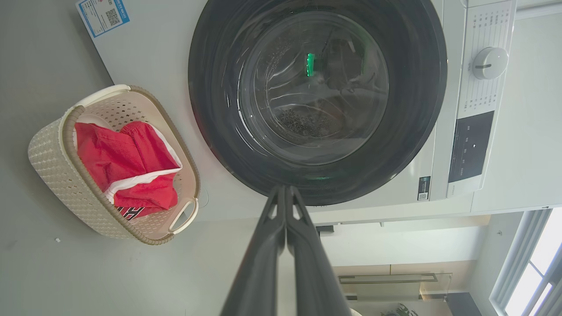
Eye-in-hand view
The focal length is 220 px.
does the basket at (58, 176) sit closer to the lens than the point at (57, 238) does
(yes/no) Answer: Yes.
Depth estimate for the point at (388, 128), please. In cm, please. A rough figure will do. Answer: About 38 cm from the camera.
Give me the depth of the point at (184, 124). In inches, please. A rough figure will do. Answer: The point at (184, 124) sits about 18 in away.
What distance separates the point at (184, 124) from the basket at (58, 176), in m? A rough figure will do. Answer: They're about 0.23 m apart.
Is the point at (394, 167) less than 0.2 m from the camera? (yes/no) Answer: No.
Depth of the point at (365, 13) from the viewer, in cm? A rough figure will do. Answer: Approximately 31 cm.
